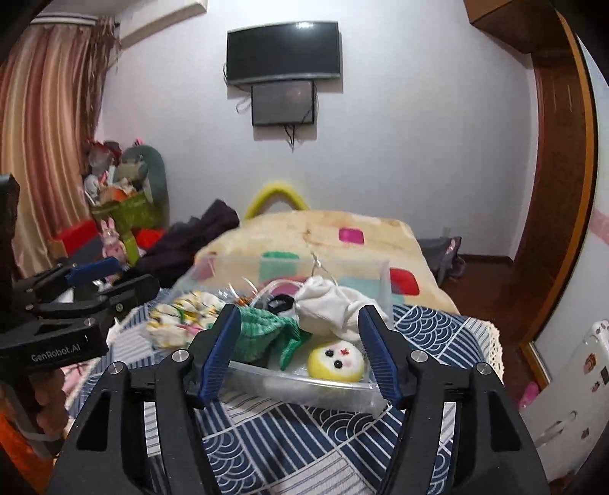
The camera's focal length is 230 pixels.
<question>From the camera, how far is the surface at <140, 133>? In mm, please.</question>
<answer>1384 mm</answer>
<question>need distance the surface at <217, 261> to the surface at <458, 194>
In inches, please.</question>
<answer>67.8 in</answer>
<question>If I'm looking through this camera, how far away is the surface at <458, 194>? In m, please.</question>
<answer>1.382 m</answer>
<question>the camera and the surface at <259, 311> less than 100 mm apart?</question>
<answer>no</answer>
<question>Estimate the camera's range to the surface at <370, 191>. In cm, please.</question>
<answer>147.7 cm</answer>
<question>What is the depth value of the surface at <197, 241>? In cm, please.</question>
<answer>80.0 cm</answer>
